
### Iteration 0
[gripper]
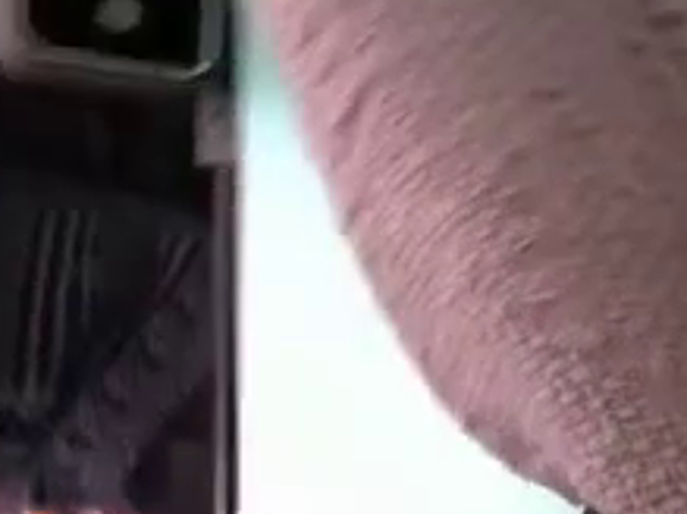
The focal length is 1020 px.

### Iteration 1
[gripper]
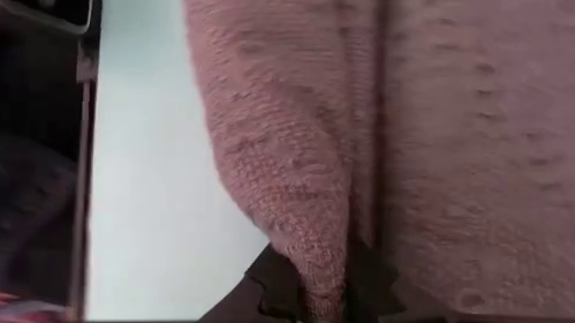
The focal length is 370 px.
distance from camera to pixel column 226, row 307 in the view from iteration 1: 6.1 centimetres
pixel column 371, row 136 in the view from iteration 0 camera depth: 11.4 centimetres
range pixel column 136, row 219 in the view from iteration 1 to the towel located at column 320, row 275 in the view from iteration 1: 12.8 centimetres
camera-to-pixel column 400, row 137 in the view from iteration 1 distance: 11.8 centimetres
